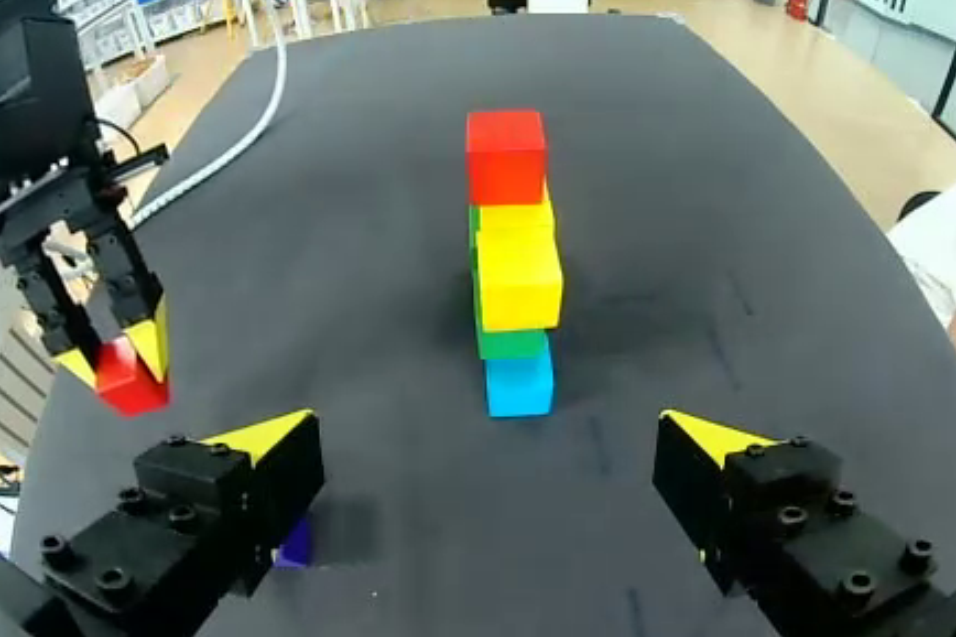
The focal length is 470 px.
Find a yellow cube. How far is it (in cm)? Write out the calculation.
Position in the image: (518, 261)
Opposite edges: (520, 230), (520, 329)
Apparent size = 329 - 230 = 99 px
Real size ≈ 3.9 cm
Distance from the camera = focal length × real size / apparent size = 470 × 3.9 / 99 = 18.5 cm
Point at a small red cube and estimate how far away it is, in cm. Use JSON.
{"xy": [126, 382], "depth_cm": 16.0}
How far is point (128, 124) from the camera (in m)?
2.170
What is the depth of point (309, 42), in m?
0.598
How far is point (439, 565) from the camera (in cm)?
16.8
